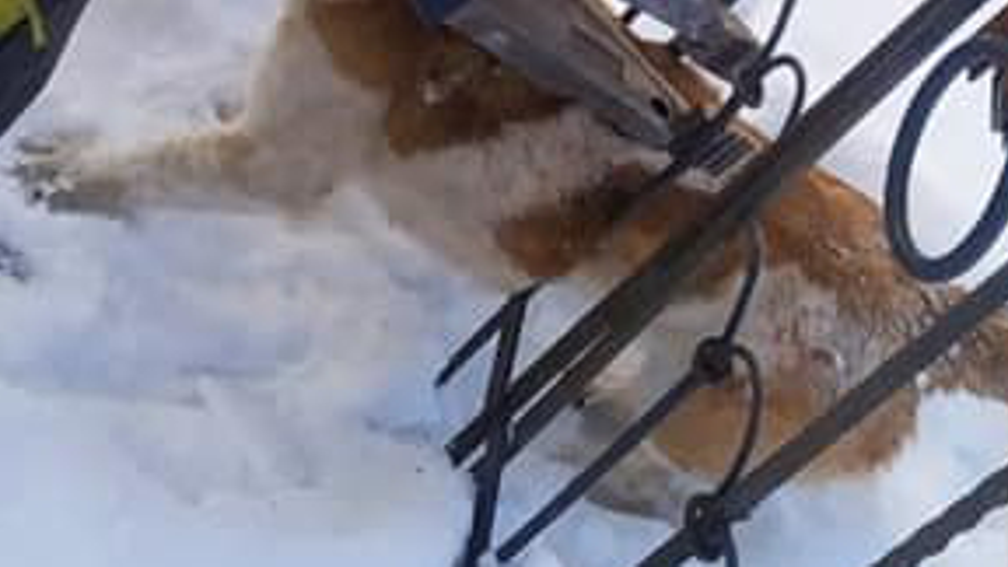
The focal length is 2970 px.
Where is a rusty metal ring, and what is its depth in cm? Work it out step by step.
Position in the image: (1002, 183)
Opposite edges: (925, 281), (992, 36)
Span in pixels = √((992 - 925)² + (281 - 36)²) = 254 px
Physical span ≈ 14.1 cm
Distance from the camera = focal length · physical span / span in pixels = 2970 · 14.1 / 254 = 164.9 cm
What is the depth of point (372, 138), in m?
2.564
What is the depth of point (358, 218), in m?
2.536
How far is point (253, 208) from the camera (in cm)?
247.3
